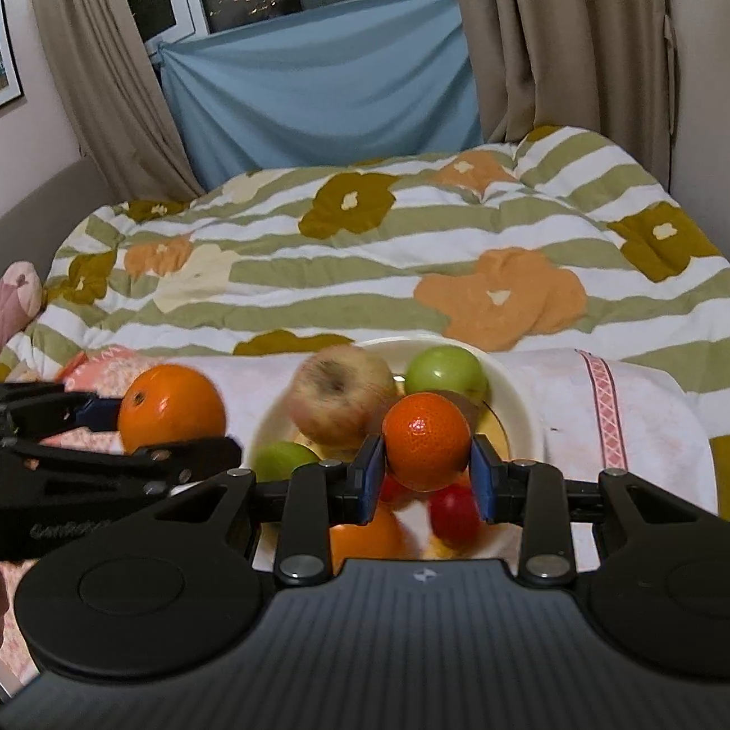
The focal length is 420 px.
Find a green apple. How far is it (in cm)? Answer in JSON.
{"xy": [452, 368], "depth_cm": 27.0}
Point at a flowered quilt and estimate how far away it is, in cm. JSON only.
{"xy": [540, 242], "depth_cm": 72.7}
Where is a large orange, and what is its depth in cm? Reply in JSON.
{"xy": [169, 404], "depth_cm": 15.3}
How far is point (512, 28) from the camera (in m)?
0.835
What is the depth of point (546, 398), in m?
0.301
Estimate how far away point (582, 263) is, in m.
0.669
